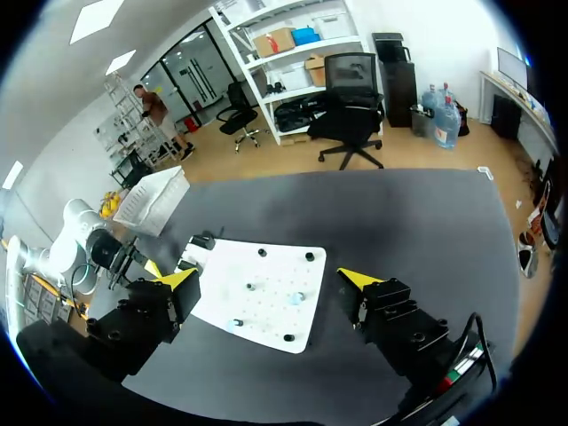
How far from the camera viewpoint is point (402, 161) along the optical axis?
1.247 meters

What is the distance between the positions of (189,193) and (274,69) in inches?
69.80

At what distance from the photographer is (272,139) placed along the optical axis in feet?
7.387

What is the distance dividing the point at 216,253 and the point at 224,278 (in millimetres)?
61

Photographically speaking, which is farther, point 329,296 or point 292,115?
point 292,115

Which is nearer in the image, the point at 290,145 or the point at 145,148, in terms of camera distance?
the point at 290,145

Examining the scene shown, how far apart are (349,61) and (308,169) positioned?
1017 millimetres

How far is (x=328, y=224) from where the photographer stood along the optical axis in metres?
0.302

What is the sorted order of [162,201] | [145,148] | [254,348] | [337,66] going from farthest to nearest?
[145,148], [337,66], [162,201], [254,348]

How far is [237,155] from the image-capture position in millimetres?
2305

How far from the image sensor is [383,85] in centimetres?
135.5

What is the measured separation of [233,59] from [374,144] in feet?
10.582

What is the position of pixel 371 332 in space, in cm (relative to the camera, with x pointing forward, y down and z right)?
(6.0, 5.4, 4.2)

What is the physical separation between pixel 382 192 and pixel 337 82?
138.3 centimetres

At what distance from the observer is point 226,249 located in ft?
1.122

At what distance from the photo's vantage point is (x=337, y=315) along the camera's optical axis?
0.667ft

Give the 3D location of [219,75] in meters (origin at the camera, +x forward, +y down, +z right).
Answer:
(3.179, -2.796, -1.149)

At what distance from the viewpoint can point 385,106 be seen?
157.5cm

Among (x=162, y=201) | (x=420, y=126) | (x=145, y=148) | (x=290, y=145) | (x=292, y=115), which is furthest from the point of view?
(x=145, y=148)

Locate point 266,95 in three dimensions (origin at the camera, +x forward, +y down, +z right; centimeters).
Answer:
(173.6, -117.7, -7.3)

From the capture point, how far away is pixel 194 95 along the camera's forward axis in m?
3.611

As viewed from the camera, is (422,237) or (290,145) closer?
(422,237)

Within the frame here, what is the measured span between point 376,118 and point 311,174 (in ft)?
3.431
